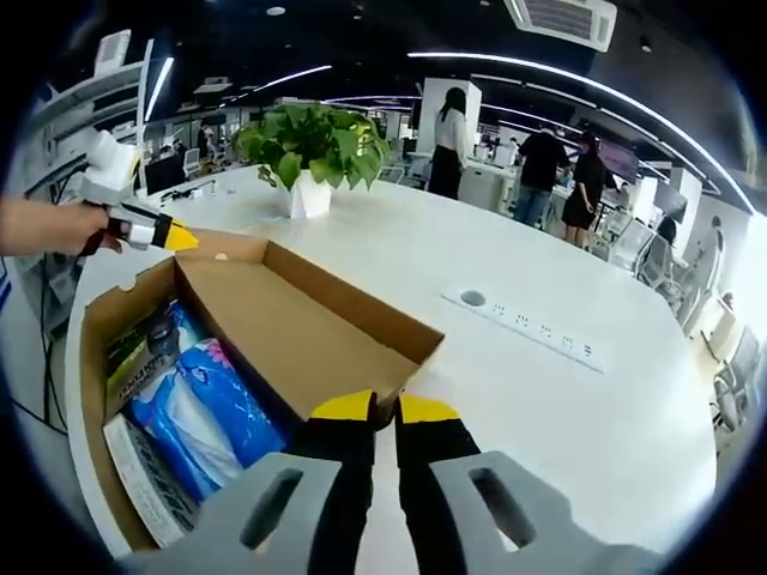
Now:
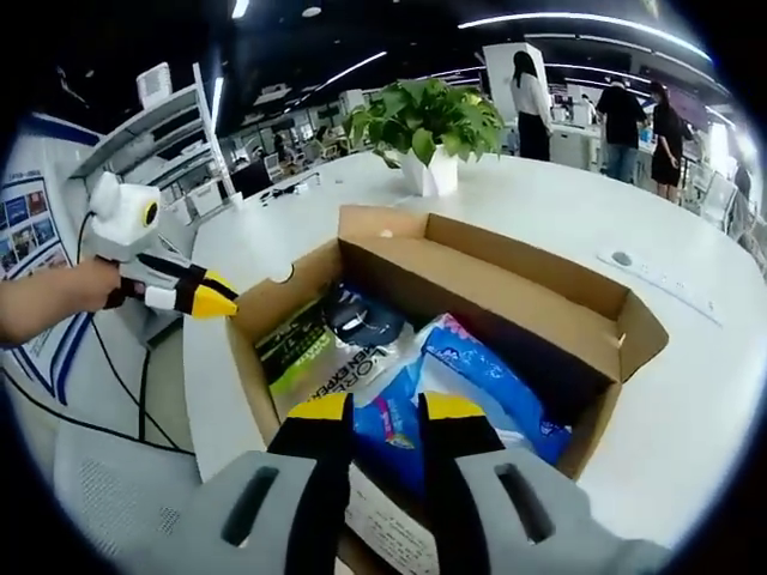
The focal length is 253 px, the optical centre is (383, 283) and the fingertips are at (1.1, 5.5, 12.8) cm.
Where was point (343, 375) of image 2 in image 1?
[140, 376]
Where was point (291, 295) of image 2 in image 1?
[133, 303]
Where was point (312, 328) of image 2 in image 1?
[139, 335]
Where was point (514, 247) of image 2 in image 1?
[330, 282]
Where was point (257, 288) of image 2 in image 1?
[107, 293]
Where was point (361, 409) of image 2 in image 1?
[144, 403]
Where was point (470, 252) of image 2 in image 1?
[294, 281]
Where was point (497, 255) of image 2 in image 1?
[315, 288]
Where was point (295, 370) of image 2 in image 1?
[121, 369]
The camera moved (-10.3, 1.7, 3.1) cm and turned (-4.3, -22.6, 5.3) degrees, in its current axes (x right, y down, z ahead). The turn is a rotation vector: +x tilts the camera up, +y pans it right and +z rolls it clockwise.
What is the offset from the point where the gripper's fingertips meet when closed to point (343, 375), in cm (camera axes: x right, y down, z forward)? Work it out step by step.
Same point in image 1: (140, 376)
Lens distortion: too large to triangulate
Depth by eye ≈ 16.4 cm
Right of the camera ≈ -2.7 cm
Down from the camera ≈ 6.4 cm
Offset = (right, down, depth) - fingertips = (-2.7, 6.4, 16.4) - (1.1, 5.5, 12.8) = (-3.8, 0.9, 3.6) cm
Between the fingers? no
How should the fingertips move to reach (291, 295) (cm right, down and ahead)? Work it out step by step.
Same point in image 1: (133, 303)
Lens distortion: too large to triangulate
Depth by eye ≈ 26.6 cm
Right of the camera ≈ -10.1 cm
Down from the camera ≈ 1.3 cm
Offset = (right, down, depth) - fingertips = (-10.1, 1.3, 26.6) - (1.1, 5.5, 12.8) = (-11.2, -4.2, 13.8) cm
Between the fingers? no
